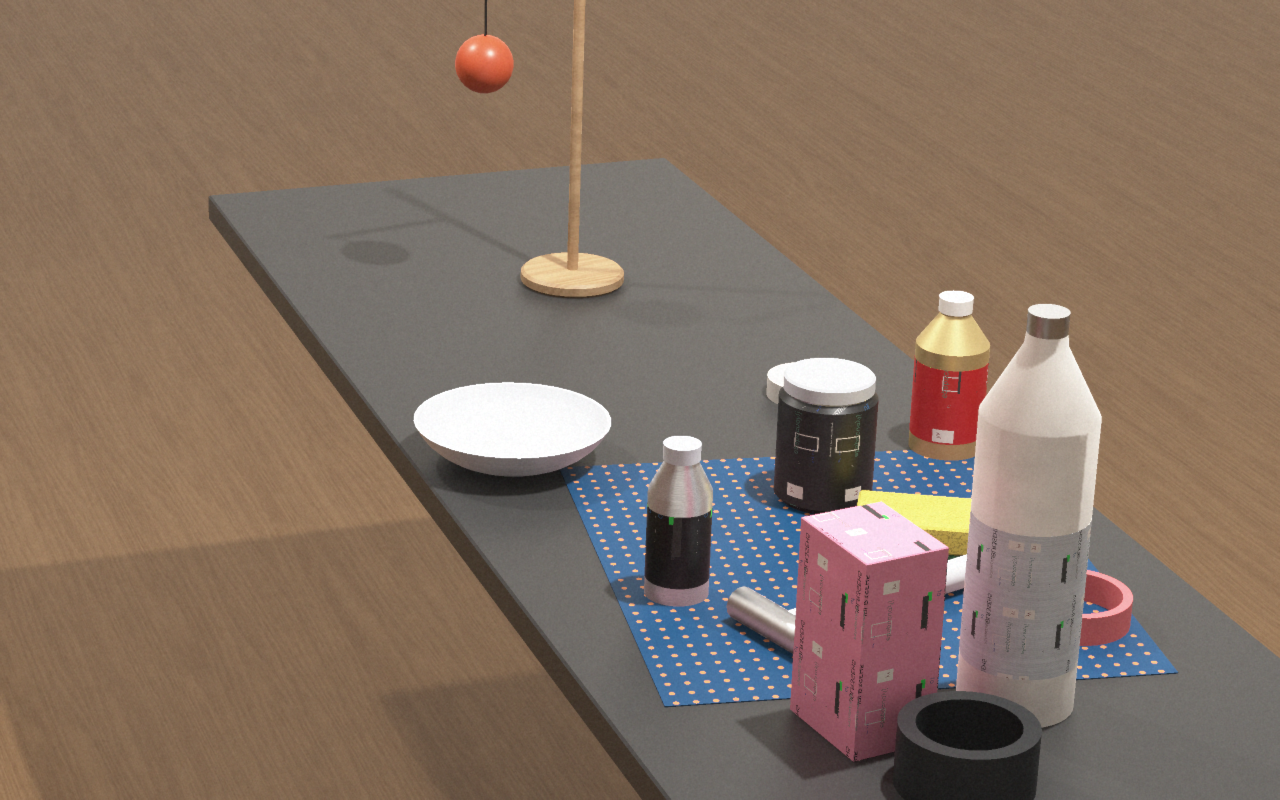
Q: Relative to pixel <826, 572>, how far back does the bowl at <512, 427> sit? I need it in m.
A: about 0.54 m
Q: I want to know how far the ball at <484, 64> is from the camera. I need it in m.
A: about 2.92 m
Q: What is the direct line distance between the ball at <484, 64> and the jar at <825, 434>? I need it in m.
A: about 0.60 m
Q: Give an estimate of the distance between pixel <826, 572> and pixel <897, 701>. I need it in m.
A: about 0.11 m
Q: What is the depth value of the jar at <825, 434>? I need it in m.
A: about 2.54 m
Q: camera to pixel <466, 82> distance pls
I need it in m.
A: about 2.94 m
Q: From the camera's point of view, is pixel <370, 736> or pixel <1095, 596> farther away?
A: pixel <370, 736>
